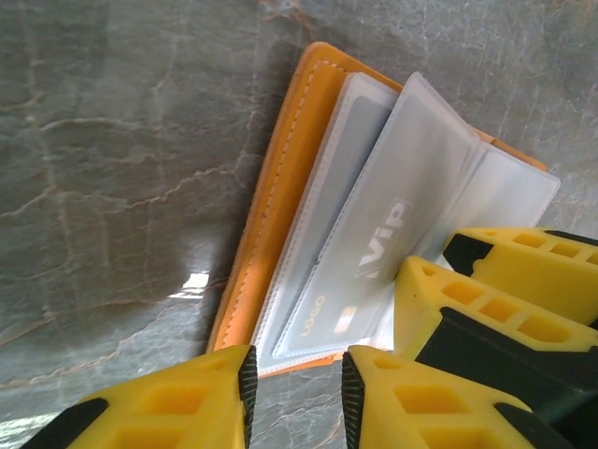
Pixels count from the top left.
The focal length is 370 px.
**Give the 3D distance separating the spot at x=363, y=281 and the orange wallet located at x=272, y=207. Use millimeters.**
Around 49 mm.

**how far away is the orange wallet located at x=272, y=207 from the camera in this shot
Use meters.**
Around 0.098 m.

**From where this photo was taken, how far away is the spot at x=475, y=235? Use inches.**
Around 5.8 in.

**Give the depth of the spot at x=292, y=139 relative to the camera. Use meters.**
Around 0.093 m.

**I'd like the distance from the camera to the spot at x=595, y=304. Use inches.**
Around 4.7 in.

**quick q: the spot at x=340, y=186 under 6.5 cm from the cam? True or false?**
False.

